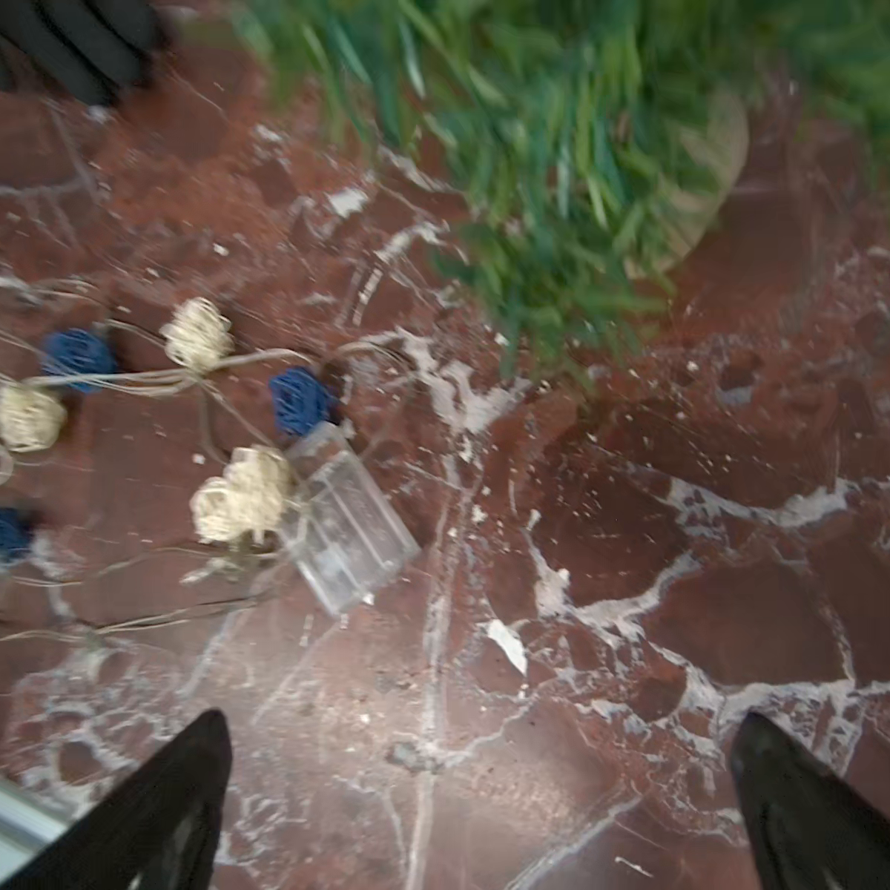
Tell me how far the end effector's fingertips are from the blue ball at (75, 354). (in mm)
306
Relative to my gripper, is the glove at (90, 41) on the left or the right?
left
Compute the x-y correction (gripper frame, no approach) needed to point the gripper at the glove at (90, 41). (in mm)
232 left / 157 up
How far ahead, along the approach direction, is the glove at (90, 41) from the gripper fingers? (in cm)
30.1
